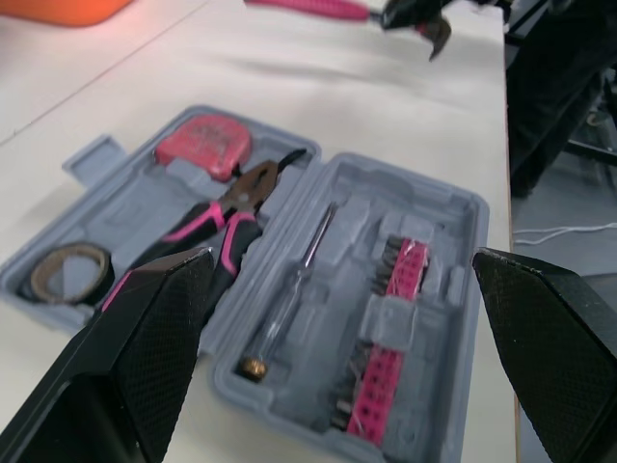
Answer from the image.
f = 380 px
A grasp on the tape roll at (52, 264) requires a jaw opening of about 44 mm.
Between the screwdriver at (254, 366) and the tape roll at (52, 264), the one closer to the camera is the screwdriver.
